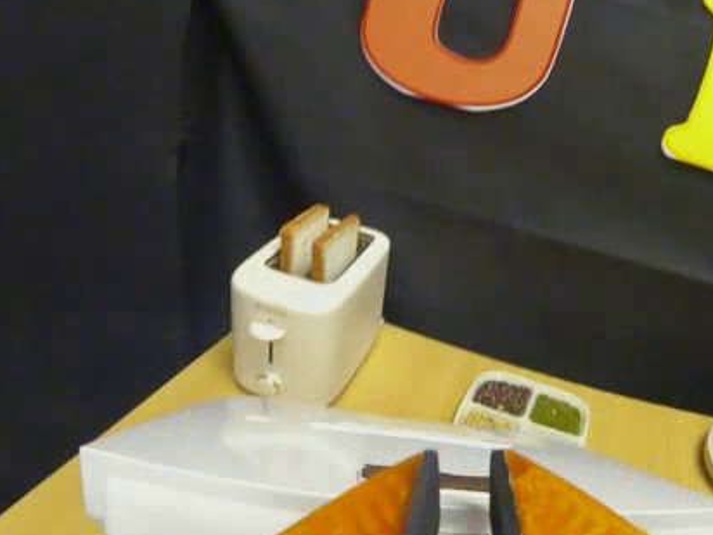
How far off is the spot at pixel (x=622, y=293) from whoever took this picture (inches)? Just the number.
27.7
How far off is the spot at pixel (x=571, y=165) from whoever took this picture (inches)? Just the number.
26.4
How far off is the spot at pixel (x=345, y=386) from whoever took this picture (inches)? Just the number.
25.4
